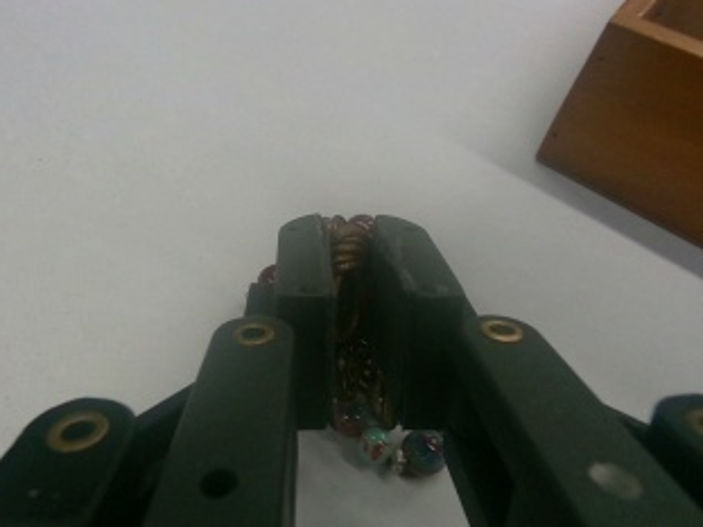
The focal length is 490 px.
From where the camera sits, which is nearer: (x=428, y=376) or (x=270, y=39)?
(x=428, y=376)

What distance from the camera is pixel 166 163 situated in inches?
6.13

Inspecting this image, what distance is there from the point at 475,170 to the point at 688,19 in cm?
9.0

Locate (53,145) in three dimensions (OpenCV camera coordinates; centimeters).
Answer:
(-9.9, -3.9, 15.5)

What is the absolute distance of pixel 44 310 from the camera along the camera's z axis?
122 millimetres

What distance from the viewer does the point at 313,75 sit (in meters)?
0.19

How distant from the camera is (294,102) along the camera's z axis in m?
0.18

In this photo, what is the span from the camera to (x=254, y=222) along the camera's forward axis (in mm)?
147

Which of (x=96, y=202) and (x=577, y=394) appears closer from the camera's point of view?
(x=577, y=394)

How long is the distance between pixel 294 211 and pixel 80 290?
0.07 metres

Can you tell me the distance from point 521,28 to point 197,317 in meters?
0.20

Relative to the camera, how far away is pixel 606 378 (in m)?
0.13

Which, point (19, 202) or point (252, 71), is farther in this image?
point (252, 71)

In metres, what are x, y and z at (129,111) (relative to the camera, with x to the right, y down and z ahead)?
(-0.079, -0.054, 0.168)

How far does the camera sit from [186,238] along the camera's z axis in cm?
14.0

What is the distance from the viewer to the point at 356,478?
0.11 metres

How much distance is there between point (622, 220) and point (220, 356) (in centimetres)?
14.7

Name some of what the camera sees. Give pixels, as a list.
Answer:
- beaded bracelet [356,331]
